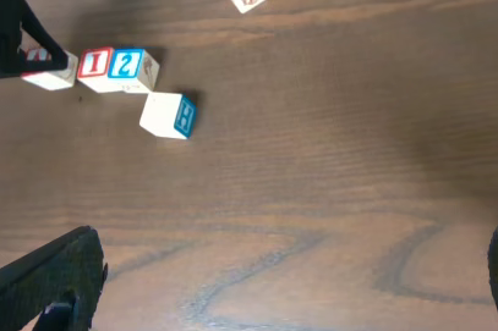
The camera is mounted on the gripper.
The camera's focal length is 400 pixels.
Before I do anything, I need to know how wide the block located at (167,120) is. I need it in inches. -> Probably around 1.6 in.
